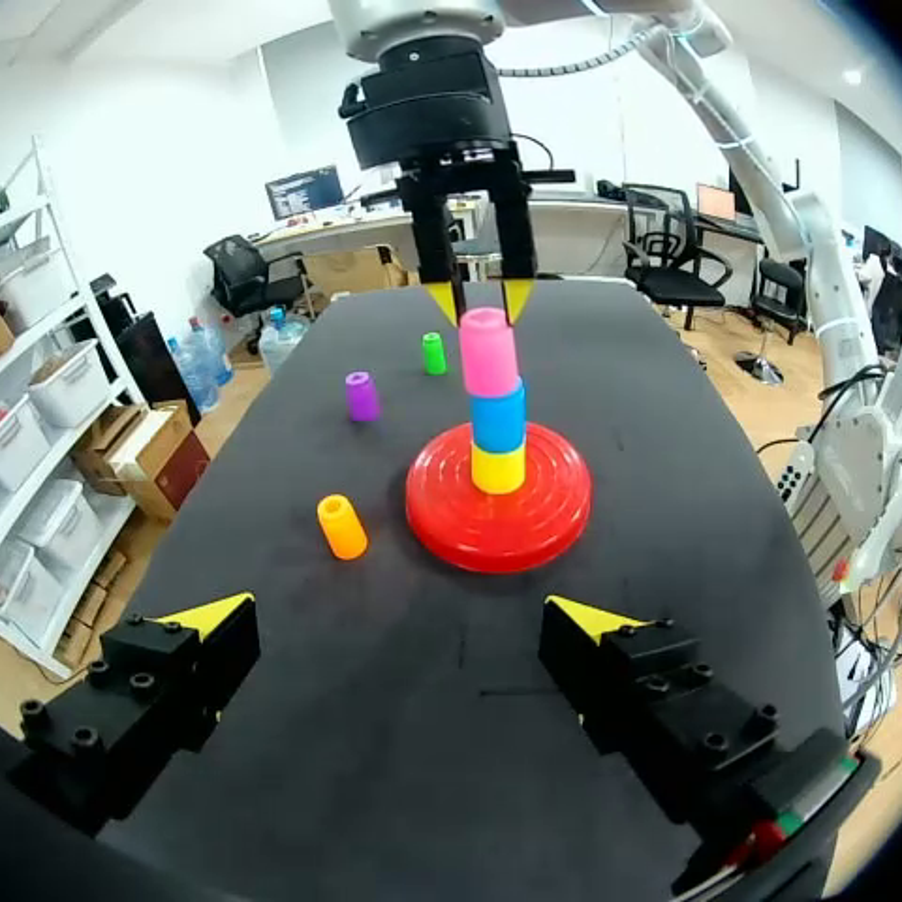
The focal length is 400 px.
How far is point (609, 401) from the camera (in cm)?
46.3
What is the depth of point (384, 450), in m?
0.463
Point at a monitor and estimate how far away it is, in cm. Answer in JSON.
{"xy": [316, 188], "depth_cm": 236.3}
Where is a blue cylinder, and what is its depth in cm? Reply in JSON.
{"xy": [500, 418], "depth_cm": 29.4}
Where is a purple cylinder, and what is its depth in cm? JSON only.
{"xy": [361, 393], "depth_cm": 48.9}
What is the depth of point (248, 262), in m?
2.357
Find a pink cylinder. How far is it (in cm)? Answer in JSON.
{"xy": [487, 337], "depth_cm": 25.4}
